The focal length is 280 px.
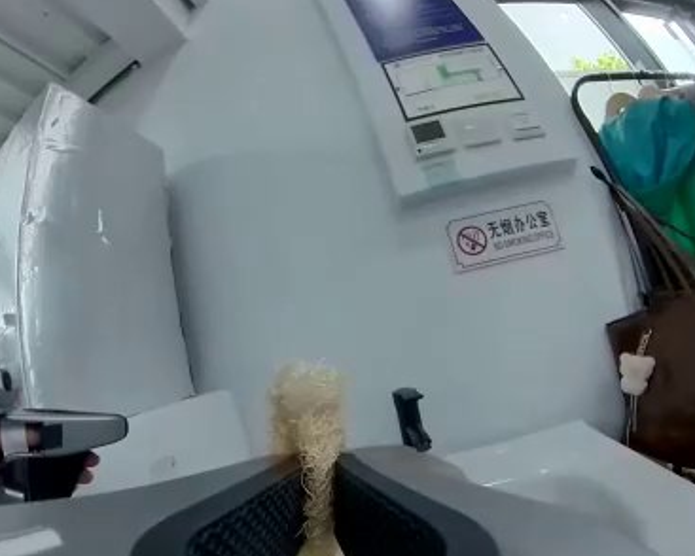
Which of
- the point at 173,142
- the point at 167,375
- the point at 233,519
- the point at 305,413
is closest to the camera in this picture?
the point at 233,519

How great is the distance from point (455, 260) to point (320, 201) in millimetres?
328

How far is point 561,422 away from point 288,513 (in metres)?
0.651

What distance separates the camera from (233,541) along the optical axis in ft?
0.170

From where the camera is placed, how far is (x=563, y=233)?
0.550 meters

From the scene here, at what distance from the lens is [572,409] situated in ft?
1.558

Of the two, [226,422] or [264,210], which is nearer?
[226,422]

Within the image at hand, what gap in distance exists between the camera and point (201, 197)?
28.69 inches

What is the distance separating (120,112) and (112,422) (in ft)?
4.329

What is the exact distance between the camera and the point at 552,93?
0.570 metres

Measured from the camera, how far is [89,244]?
0.408 m

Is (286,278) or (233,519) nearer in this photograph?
(233,519)

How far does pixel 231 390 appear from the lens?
60.9cm

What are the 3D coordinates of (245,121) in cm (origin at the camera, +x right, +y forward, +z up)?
(-28.3, 75.4, 45.3)

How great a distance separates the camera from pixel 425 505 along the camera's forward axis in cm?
6.1

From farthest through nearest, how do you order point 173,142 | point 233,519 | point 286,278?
point 173,142, point 286,278, point 233,519

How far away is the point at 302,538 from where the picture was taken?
84mm

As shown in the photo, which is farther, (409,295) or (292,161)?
(292,161)

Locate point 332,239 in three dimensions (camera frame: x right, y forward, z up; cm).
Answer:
(-3.3, 64.4, 8.8)

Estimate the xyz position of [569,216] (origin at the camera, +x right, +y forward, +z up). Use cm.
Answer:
(48.5, 55.0, 14.7)

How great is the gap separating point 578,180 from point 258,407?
895 millimetres

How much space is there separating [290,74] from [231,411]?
0.928 m

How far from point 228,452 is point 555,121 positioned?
103.5 cm
